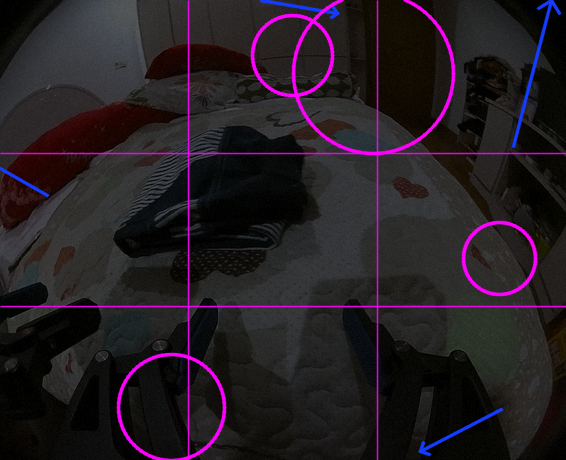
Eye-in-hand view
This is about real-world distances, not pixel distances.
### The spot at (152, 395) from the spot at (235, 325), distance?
3.1 inches

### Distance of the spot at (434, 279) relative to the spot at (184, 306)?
7.1 inches

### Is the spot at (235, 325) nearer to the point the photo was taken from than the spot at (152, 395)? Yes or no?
no

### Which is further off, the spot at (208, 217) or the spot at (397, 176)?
the spot at (397, 176)

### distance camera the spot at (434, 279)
5.1 inches

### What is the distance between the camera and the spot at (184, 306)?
5.3 inches

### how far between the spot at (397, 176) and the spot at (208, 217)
8.6 inches

